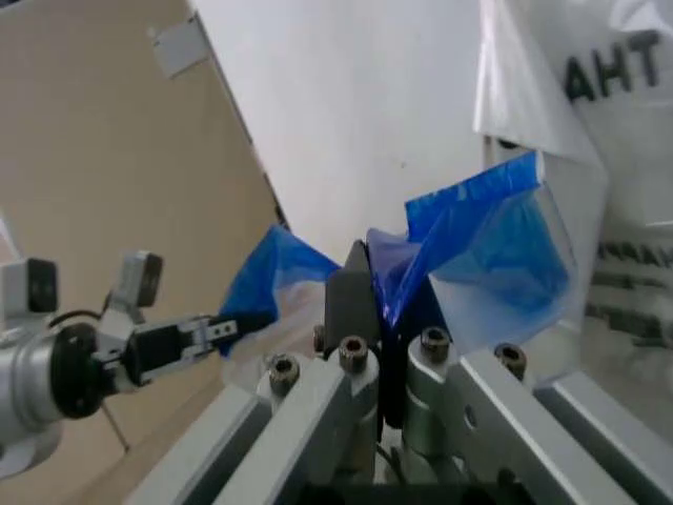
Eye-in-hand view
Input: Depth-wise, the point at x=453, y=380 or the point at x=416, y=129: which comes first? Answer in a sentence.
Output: Of the point at x=453, y=380 and the point at x=416, y=129, the lower depth value goes to the point at x=453, y=380.
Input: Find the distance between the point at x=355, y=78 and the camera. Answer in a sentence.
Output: Looking through the camera, the point at x=355, y=78 is about 51.9 cm away.
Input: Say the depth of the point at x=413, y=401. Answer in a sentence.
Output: From the lens, the point at x=413, y=401 is about 9.2 cm away.
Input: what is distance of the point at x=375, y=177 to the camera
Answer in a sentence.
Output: From the viewpoint of this photo, the point at x=375, y=177 is 57.6 cm away.
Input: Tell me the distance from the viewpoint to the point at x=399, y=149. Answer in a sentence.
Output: Measured from the camera, the point at x=399, y=149 is 51.0 cm away.
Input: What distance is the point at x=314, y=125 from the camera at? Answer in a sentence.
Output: The distance between the lens and the point at x=314, y=125 is 65.9 cm.
